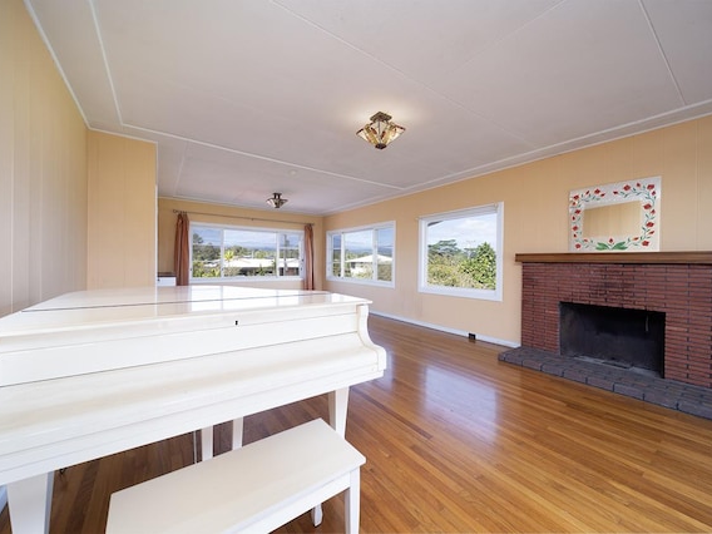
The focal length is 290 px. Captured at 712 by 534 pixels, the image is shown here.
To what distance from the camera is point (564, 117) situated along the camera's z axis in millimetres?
2693

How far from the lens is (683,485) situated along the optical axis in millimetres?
1552

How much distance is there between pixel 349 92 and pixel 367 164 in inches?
70.6

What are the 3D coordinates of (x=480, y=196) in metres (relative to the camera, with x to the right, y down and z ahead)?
(1.94, -1.09, 4.47)

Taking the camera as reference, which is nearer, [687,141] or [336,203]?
[687,141]

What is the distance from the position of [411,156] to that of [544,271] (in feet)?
7.38

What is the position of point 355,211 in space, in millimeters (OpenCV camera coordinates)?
(2, -1352, 7125)

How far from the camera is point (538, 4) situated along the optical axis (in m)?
1.53

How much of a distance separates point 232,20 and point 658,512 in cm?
342

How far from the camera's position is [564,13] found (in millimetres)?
1585

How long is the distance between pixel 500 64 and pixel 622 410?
2870 mm

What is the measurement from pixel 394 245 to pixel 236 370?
5.19m

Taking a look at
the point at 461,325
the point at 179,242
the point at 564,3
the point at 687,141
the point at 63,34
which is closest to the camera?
the point at 564,3

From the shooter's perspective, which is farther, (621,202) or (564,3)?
(621,202)

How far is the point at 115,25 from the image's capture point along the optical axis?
1.75 metres

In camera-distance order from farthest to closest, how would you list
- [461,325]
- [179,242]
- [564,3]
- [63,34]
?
[179,242], [461,325], [63,34], [564,3]

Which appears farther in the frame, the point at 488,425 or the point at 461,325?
the point at 461,325

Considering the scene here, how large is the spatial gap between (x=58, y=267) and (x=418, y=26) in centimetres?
298

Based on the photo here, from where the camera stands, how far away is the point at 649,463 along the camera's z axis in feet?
5.67

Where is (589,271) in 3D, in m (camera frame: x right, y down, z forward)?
(2.68, 0.05, 3.28)

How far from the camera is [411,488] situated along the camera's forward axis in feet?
5.22

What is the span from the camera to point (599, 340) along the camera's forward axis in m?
3.40

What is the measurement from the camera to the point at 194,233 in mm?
6699
